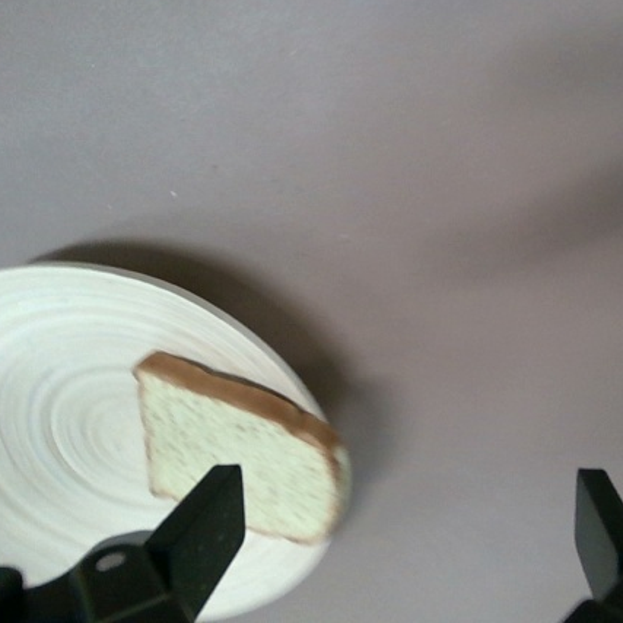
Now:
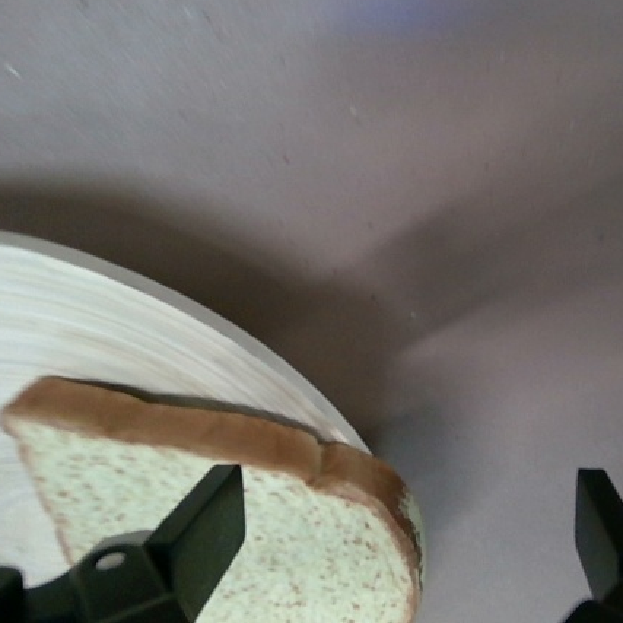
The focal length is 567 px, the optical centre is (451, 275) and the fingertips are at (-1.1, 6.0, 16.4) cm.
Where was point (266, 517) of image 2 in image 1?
[263, 446]
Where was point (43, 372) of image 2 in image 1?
[156, 348]
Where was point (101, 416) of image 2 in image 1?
[186, 378]
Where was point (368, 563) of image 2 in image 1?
[313, 481]
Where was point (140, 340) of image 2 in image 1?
[214, 341]
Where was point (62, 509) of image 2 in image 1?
[152, 425]
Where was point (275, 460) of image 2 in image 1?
[273, 415]
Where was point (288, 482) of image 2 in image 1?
[277, 428]
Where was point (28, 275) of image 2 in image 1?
[166, 302]
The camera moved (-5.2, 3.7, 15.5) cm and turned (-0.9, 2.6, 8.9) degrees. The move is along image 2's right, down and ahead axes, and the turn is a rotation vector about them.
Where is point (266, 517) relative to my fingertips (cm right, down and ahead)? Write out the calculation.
Same point in image 1: (263, 446)
Lens distortion: small
Without the rotation = (263, 446) rotated by (0.9, -2.6, -8.9) degrees = (264, 468)
Shift in y = 468 - 517 = -49 px
Pixels from centre = 468 - 275 = 193 px
Depth = (focal length × move down - pixels from centre × move ahead) / shift = (567 × 3.7 - 193 × 15.5) / (-49) = (2097.9 - 2991.5) / (-49) = -893.6 / (-49) = 18.2 cm
Right of the camera = (x - centre x) × depth / focal length = (266 - 451) × 18.2 / 567 = -5.9 cm
Down from the camera = (y - centre y) × depth / focal length = (517 - 275) × 18.2 / 567 = 7.8 cm
Offset = (right, down, depth) - fingertips = (-5.9, 7.8, 18.2) - (-1.1, 6.0, 16.4) = (-4.8, 1.8, 1.8) cm
Would closing now pinch that exact spot? no
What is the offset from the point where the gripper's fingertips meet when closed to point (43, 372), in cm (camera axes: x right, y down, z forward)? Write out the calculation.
Same point in image 1: (156, 348)
Lens distortion: small
Without the rotation = (156, 348) rotated by (0.9, -2.6, -8.9) degrees = (138, 388)
Shift in x = 138 - 43 = 95 px
Pixels from centre = 138 - 451 = -313 px
Depth = (focal length × move right - pixels from centre × move ahead) / shift = (567 × (-5.2) - (-313) × 15.5) / 95 = (-2948.4 - (-4851.5)) / 95 = 1903.1 / 95 = 20.0 cm
Right of the camera ≈ -14.6 cm
Down from the camera ≈ 3.5 cm
Offset = (right, down, depth) - fingertips = (-14.6, 3.5, 20.0) - (-1.1, 6.0, 16.4) = (-13.5, -2.5, 3.6) cm
Would closing now pinch that exact spot? no
